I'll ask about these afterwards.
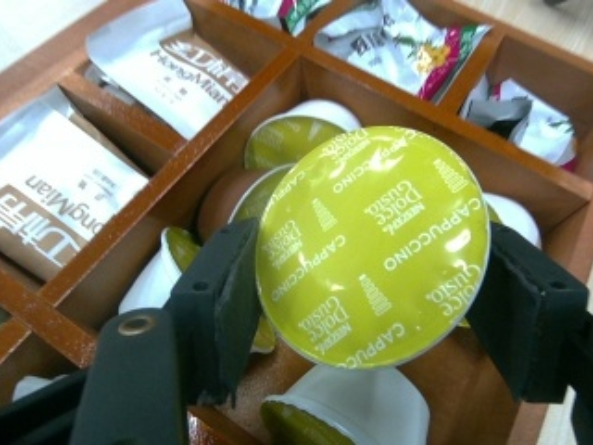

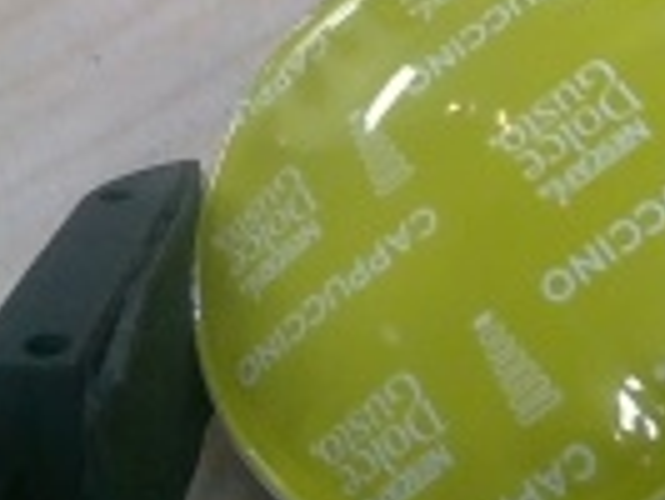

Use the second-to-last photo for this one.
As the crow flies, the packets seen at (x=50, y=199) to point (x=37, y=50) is 6.4 centimeters.
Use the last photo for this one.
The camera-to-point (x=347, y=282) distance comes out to 7.7 centimeters.
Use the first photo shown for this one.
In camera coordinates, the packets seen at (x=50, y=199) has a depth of 14.2 centimeters.
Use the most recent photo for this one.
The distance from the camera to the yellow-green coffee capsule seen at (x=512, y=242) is 7.3 centimeters.
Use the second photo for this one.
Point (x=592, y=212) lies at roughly 7.2 centimeters from the camera.
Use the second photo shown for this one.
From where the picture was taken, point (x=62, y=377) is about 6.7 centimeters away.
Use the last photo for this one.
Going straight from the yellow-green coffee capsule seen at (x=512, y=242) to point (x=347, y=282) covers 1.2 centimeters.
